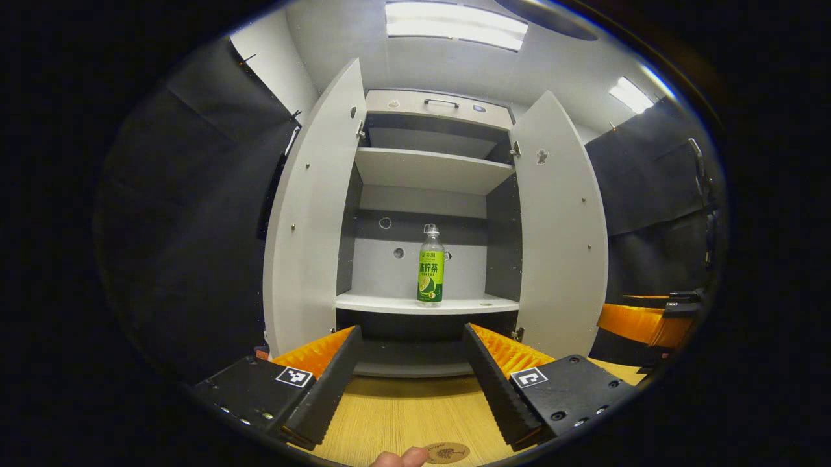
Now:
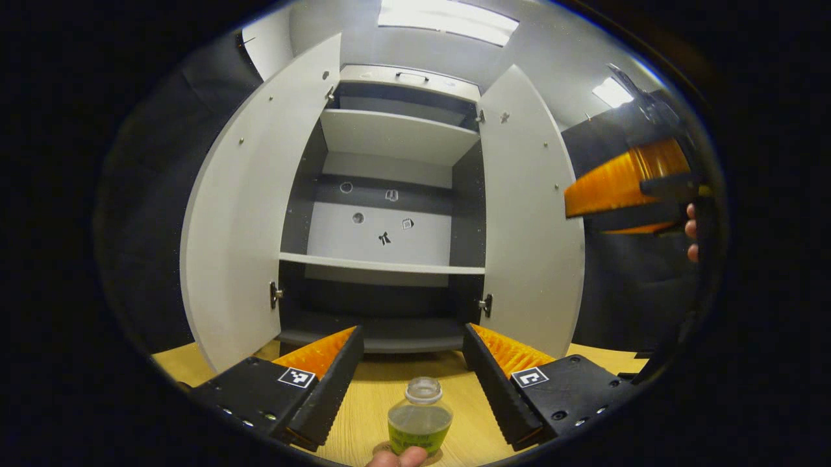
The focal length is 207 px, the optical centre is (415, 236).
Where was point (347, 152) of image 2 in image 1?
[381, 185]
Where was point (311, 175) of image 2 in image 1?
[350, 212]
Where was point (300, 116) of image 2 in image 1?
[341, 162]
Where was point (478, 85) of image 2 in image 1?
[507, 107]
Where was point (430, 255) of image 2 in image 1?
[467, 288]
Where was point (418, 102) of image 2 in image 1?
[449, 132]
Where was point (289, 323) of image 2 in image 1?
hidden
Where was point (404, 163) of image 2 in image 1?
[439, 195]
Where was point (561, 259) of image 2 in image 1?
[584, 310]
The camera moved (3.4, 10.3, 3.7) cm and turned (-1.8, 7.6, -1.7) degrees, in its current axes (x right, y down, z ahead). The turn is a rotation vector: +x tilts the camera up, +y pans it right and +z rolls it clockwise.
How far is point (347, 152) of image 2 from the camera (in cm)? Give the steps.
Same point in image 1: (381, 185)
Lens distortion: too large to triangulate
Estimated depth ≈ 65.3 cm
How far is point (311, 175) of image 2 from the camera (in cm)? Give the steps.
Same point in image 1: (350, 212)
Lens distortion: too large to triangulate
Estimated depth ≈ 52.3 cm
